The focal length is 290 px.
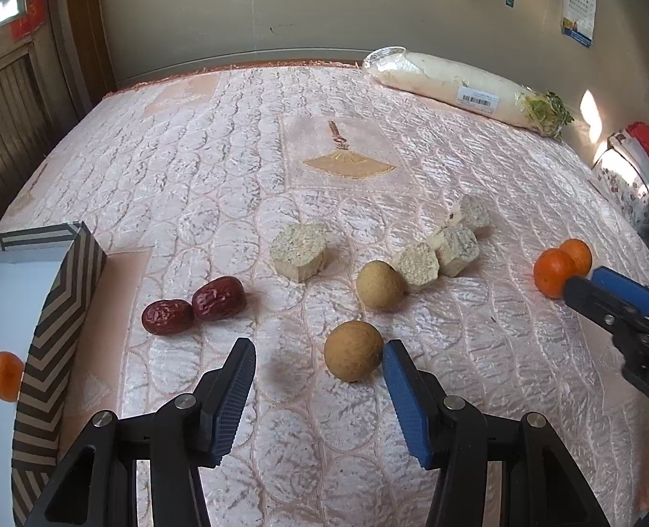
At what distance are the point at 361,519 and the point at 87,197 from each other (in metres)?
0.314

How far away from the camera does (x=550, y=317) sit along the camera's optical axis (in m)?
0.153

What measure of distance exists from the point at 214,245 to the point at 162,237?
0.134 ft

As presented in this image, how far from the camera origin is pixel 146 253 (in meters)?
0.166

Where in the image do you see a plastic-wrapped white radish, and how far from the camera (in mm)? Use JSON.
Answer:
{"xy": [459, 89], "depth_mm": 316}

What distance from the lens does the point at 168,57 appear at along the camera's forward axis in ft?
1.652

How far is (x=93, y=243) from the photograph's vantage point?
0.471 feet

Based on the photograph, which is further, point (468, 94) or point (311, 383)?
point (468, 94)

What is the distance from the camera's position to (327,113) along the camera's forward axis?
0.298 metres

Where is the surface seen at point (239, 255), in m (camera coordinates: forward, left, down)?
(0.170, 0.051, -0.005)

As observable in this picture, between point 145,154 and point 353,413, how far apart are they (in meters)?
0.288

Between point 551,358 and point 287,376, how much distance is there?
0.160m

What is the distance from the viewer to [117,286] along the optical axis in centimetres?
14.9

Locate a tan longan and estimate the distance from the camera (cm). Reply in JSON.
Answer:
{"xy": [353, 351], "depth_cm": 11.9}

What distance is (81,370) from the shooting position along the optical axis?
0.115 metres

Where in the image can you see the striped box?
(59, 309)

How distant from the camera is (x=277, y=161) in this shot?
0.761ft

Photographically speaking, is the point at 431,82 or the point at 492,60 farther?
the point at 492,60

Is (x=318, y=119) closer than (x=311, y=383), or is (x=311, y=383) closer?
(x=311, y=383)

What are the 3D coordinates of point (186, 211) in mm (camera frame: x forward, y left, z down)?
(191, 98, -38)
